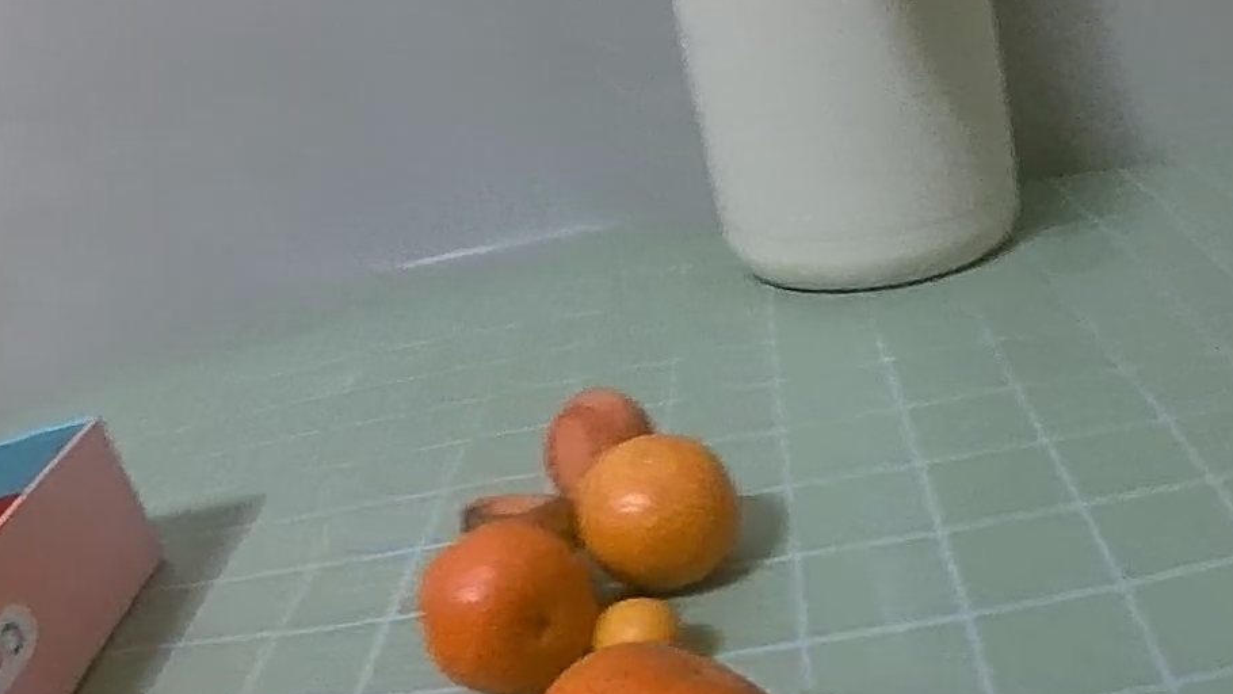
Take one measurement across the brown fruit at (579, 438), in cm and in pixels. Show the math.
Actual size ≈ 3.1 cm
Edges: (545, 465), (630, 399)
Apparent size = √((630 − 545)² + (465 − 399)²) = 108 px
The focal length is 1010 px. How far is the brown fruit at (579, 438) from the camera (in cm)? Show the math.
Depth = focal length × actual size / apparent size = 1010 × 3.1 / 108 = 29.0 cm
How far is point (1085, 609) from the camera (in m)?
0.21
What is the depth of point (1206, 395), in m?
0.27
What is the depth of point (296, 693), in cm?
24.5
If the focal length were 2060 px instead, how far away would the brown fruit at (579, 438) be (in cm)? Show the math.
Depth = focal length × actual size / apparent size = 2060 × 3.1 / 108 = 59.1 cm
